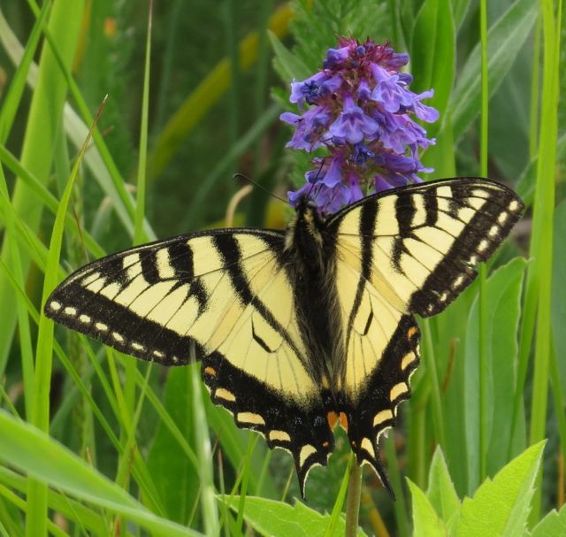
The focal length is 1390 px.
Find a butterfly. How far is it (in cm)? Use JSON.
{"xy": [300, 309], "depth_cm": 24.3}
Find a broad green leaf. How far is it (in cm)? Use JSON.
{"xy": [496, 369], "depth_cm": 25.0}
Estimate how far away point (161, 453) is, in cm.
24.8
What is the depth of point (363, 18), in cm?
25.8
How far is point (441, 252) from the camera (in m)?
0.223
